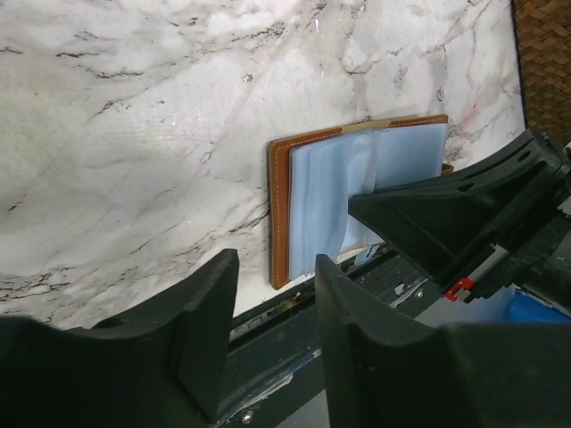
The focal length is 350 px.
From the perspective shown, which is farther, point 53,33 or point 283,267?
point 283,267

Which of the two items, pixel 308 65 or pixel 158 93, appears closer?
pixel 158 93

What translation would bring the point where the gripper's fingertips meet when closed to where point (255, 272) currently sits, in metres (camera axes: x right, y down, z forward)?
(-0.015, 0.017, 0.081)

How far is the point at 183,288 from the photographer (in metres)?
0.10

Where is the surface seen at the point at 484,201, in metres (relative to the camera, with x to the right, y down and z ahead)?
(0.113, -0.010, 0.199)

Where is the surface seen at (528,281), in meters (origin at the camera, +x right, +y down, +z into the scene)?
(0.142, 0.037, 0.204)

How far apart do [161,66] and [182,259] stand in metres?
0.10

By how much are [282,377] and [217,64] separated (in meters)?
0.25

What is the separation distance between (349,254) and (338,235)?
0.04 metres

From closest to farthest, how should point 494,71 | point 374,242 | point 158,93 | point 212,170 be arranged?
point 158,93, point 212,170, point 374,242, point 494,71

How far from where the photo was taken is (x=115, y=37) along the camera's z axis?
0.432ft

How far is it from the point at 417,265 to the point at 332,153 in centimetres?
9.5

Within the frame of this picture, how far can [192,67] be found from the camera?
0.15 m

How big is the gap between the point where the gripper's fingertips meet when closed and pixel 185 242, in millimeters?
62

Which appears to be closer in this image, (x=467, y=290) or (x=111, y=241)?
(x=111, y=241)

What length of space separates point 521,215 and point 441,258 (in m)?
0.06

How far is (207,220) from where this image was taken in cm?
19.1

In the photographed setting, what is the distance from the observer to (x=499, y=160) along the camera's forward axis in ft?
0.68

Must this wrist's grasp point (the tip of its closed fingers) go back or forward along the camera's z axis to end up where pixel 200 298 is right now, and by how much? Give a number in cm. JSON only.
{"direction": "back", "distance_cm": 5.8}

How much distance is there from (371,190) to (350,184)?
0.02 metres

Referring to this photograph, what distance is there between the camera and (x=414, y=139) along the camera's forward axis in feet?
0.85

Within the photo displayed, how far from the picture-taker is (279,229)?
0.22 meters

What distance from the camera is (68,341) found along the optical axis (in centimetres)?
4.1

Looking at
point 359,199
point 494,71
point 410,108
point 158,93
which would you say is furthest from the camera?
point 494,71

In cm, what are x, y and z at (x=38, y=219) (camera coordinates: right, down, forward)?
(-10.0, 0.1, 13.9)

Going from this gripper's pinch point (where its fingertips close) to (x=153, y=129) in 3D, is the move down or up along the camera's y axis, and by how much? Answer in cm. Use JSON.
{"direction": "up", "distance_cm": 5.8}

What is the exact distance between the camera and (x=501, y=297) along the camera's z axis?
696mm
